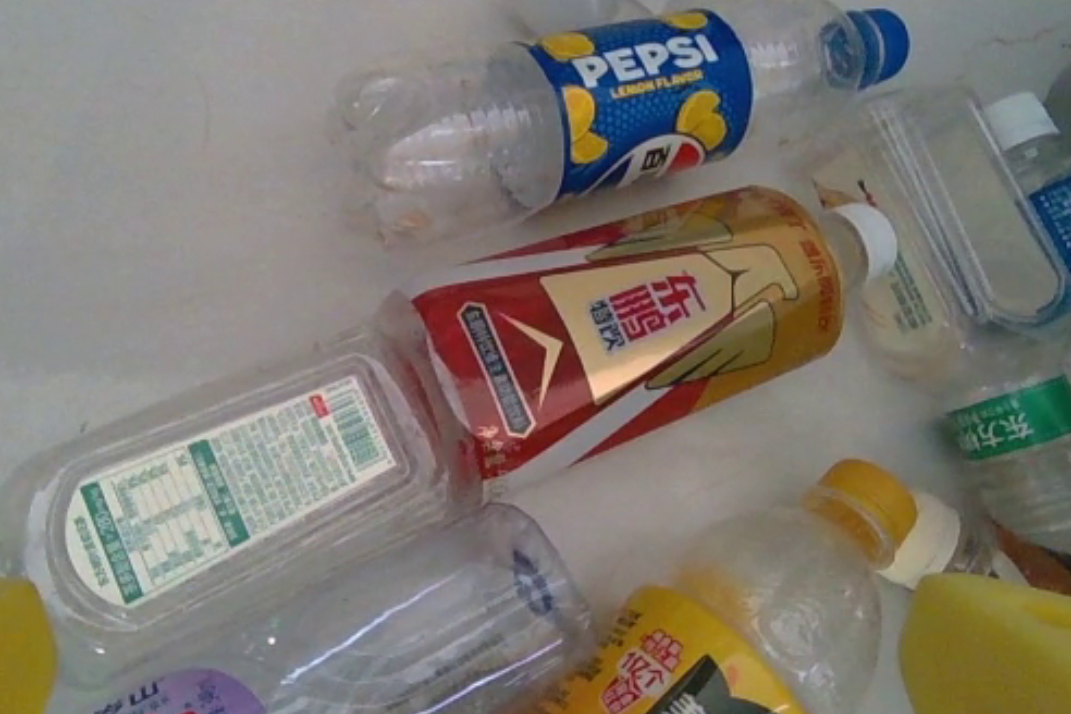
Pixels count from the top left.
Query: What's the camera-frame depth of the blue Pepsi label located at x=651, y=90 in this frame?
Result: I'd say 11.0 inches.
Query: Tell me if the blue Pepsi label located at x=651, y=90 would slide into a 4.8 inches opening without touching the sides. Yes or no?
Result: yes
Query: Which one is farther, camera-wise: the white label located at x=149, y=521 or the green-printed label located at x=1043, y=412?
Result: The green-printed label is farther.
